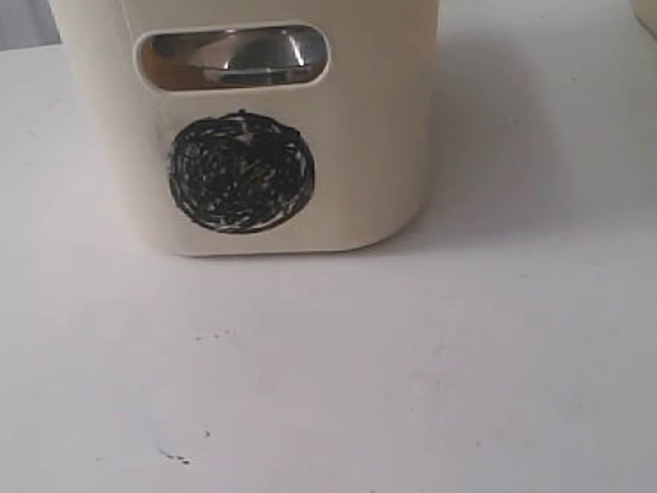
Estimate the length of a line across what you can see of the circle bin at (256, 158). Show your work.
Actual size ~ 15.5 cm
Edges: (85, 100), (431, 100)
Size in pixels = 431 - 85 = 346 px
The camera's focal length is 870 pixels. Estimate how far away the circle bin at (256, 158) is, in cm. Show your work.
Distance = focal length * actual size / size in pixels = 870 * 15.5 / 346 = 39.0 cm
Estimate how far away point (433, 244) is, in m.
0.42
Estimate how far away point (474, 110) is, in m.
0.53
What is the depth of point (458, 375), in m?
0.35
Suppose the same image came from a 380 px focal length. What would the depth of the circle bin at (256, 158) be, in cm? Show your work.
Distance = focal length * actual size / size in pixels = 380 * 15.5 / 346 = 17.0 cm
